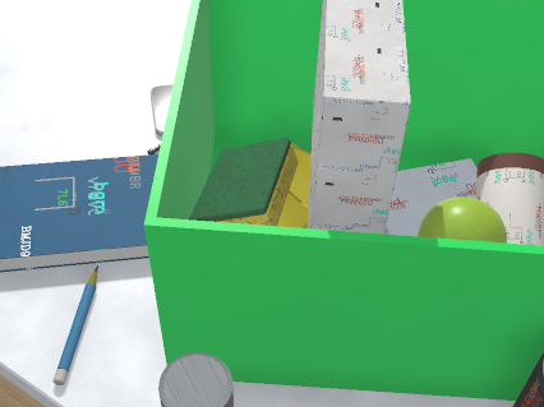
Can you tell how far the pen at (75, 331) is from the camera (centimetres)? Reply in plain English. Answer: The depth of the pen at (75, 331) is 77.1 cm.
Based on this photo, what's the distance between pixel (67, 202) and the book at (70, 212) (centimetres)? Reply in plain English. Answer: The 3D distance between pixel (67, 202) and the book at (70, 212) comes to 1.4 cm.
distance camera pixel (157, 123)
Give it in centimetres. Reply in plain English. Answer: The image puts pixel (157, 123) at a depth of 94.3 cm.
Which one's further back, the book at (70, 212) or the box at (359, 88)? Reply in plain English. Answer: Of the book at (70, 212) and the box at (359, 88), the more distant from the viewpoint is the book.
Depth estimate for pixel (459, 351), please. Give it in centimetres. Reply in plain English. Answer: Measured from the camera, pixel (459, 351) is 68.4 cm away.
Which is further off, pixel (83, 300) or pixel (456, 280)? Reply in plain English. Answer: Of pixel (83, 300) and pixel (456, 280), the camera is farther from pixel (83, 300).
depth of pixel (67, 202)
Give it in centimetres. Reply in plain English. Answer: Pixel (67, 202) lies at roughly 85.1 cm from the camera.
